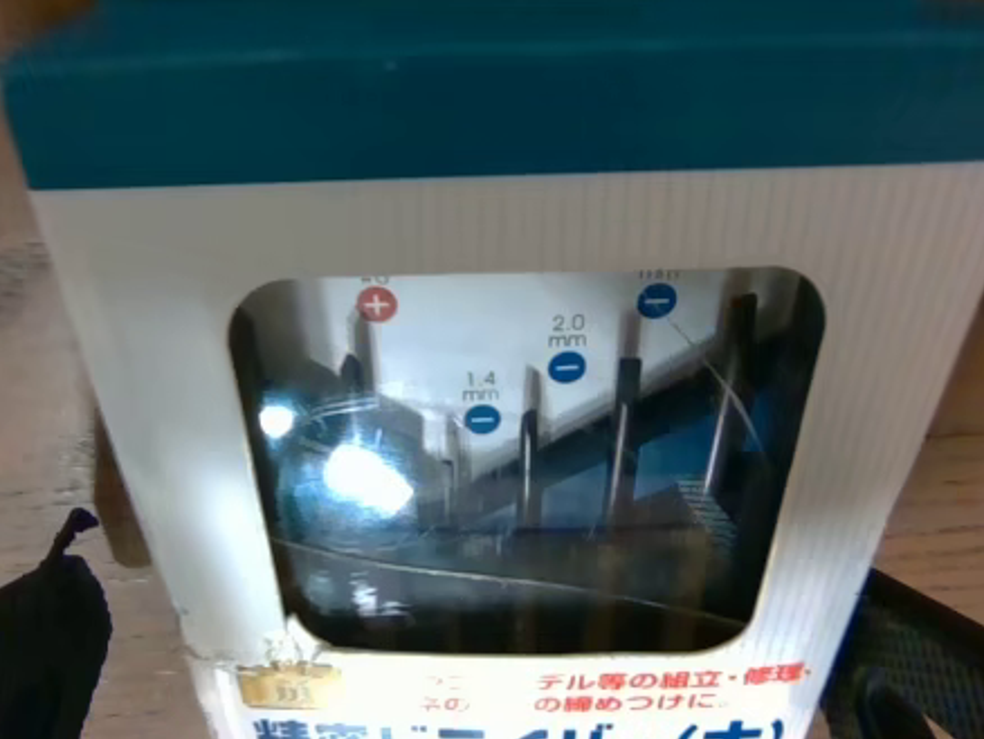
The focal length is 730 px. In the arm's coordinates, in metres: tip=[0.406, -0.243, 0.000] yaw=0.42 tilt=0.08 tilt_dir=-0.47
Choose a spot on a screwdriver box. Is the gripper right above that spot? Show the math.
Screwdriver box: pixel (526, 241)
Where the gripper would land: (445, 616)
Gap right in the picture ~ 0.005 m
Gap up in the picture ~ 0.057 m
Picture right, in the arm's axes = (cos(yaw), sin(yaw)) = (cos(0.42), sin(0.42)) = (0.913, 0.408)
Picture up, in the arm's axes = (-sin(yaw), cos(yaw)) = (-0.408, 0.913)
Move = gap right * picture right + gap up * picture up = 0.005 * (0.913, 0.408) + 0.057 * (-0.408, 0.913) = (-0.019, 0.054) m
Target = tip + move = (0.406, -0.243) + (-0.019, 0.054) = (0.387, -0.189) m
Distance to move = sqrt((-0.019)**2 + 0.054**2) = 0.057 m
Lined up (within 0.02 m)? 0.057 >= 0.02, so no
